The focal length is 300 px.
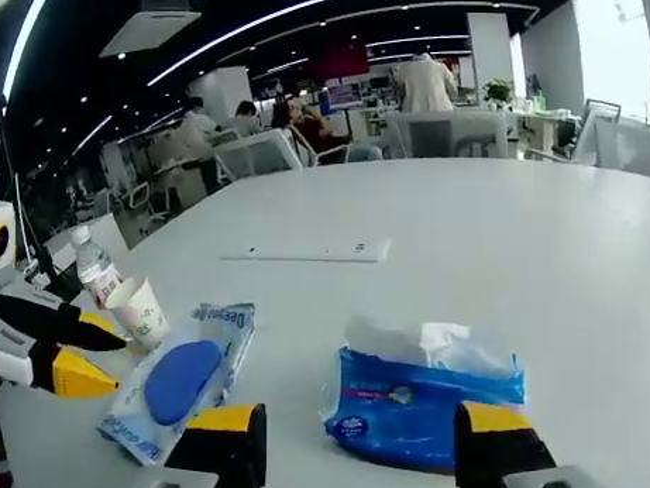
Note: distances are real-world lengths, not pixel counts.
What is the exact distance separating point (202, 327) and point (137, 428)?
152 millimetres

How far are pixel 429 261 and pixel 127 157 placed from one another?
18.845ft

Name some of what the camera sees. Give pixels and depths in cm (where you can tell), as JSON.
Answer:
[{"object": "blue tissue pack", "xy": [423, 392], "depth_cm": 17.7}, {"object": "white desk", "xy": [612, 254]}]

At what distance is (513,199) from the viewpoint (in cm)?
51.3

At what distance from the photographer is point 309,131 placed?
2.963 m

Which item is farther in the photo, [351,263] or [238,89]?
[238,89]

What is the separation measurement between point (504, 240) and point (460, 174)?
370 millimetres

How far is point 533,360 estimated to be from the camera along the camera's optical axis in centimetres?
20.8

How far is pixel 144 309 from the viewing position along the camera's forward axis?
322 millimetres

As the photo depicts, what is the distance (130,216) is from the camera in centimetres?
408.8

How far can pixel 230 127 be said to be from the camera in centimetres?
295.3

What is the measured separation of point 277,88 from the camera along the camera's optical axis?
3369 mm

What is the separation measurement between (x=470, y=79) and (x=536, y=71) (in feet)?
4.431

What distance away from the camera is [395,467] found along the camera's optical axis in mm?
165

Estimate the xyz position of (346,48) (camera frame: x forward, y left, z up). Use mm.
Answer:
(2841, -178, 2207)

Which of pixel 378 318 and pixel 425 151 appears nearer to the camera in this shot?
pixel 378 318

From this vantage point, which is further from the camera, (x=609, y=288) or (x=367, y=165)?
(x=367, y=165)

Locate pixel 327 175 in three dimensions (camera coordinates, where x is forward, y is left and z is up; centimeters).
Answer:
(92.6, -0.7, 21.5)
